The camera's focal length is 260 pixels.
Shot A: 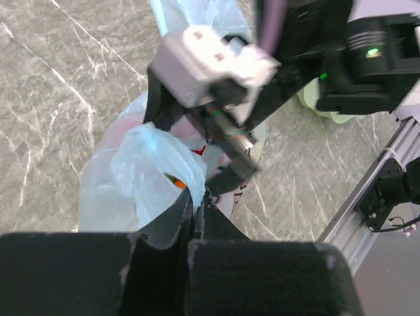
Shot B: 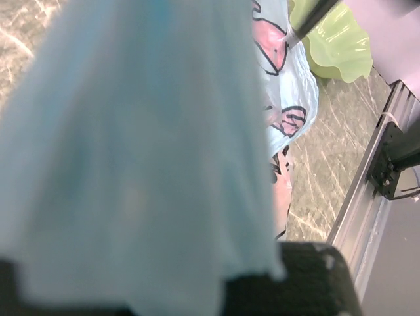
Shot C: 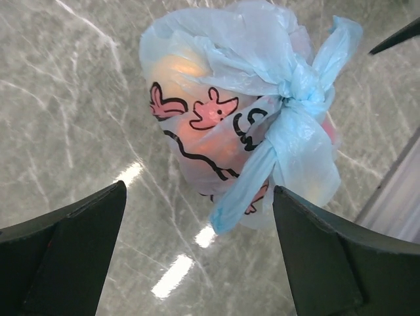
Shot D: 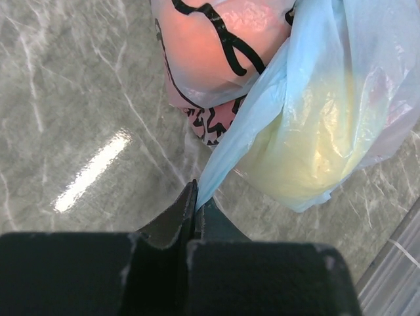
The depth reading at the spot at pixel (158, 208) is twenty-five centimetres.
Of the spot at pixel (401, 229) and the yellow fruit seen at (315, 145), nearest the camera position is the yellow fruit seen at (315, 145).
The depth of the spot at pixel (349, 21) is thirteen centimetres.
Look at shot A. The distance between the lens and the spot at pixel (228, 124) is nineteen centimetres.
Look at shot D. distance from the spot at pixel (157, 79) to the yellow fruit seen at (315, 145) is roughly seventeen centimetres
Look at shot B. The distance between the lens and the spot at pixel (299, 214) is forty centimetres.
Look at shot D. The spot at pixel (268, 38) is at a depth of fourteen centimetres.
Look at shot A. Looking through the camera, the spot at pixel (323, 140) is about fifty-eight centimetres away.
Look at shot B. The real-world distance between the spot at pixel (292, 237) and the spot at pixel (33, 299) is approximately thirty-nine centimetres.
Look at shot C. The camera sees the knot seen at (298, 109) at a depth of twenty-three centimetres.
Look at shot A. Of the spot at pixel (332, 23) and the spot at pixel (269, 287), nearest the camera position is the spot at pixel (269, 287).
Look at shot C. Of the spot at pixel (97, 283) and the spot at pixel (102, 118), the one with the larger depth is the spot at pixel (102, 118).
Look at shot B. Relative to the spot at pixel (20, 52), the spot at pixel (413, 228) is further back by twenty-two centimetres.
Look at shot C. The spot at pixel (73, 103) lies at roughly thirty-four centimetres from the camera.
